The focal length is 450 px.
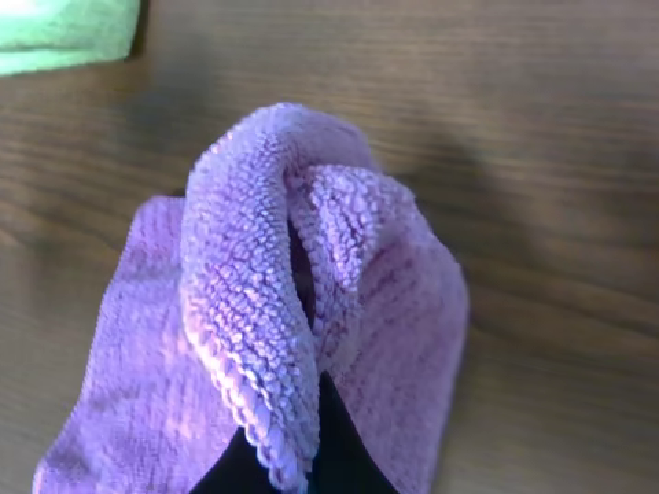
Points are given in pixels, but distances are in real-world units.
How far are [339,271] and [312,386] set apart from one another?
0.039 m

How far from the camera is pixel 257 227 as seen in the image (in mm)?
94

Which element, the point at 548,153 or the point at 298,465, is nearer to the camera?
the point at 298,465

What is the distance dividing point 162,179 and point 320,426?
0.723 feet

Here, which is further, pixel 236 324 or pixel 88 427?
pixel 88 427

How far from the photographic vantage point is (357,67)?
0.847ft

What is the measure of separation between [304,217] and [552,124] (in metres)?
0.173

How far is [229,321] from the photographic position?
81 millimetres

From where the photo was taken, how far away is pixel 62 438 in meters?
0.194

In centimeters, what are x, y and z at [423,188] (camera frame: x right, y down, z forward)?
(4.6, -2.9, 22.6)

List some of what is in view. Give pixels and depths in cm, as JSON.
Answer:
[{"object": "cloth", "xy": [251, 302], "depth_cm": 8.4}]

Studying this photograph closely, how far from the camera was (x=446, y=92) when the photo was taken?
243 millimetres

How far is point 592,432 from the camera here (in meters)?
0.181

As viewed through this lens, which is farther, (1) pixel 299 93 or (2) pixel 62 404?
(1) pixel 299 93

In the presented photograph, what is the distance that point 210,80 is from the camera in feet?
0.898

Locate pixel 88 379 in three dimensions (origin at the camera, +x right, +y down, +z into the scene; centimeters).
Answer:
(-11.6, 6.4, 20.5)

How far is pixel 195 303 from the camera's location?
0.278 feet

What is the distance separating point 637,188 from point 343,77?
156mm
